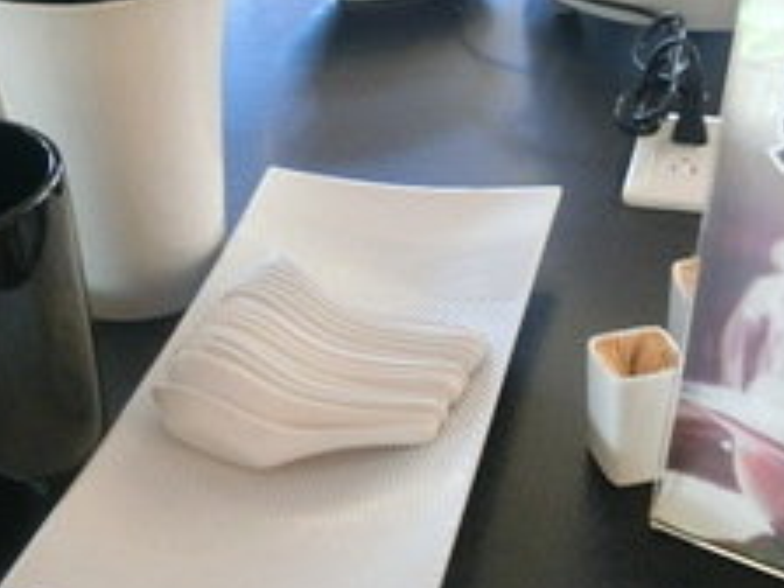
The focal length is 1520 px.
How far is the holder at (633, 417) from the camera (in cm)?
69.6
